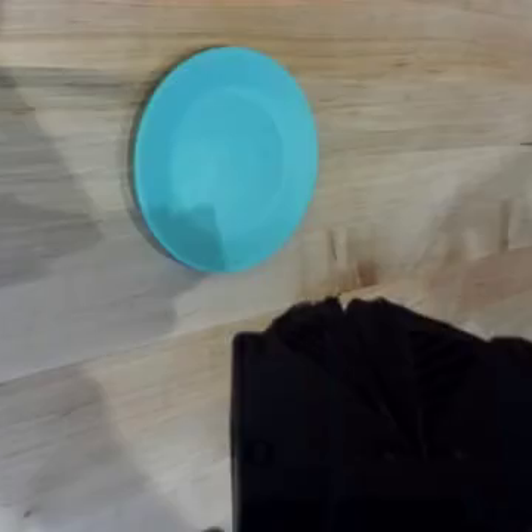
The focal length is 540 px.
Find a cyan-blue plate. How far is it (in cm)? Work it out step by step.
Location: (226, 154)
Edges: (225, 48), (225, 271)
Size in pixels = 271 - 48 = 223 px
Physical size ~ 11.3 cm
Distance = focal length * physical size / size in pixels = 540 * 11.3 / 223 = 27.4 cm
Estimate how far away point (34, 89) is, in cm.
22.7
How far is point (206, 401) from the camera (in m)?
0.320
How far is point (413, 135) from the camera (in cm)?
36.4
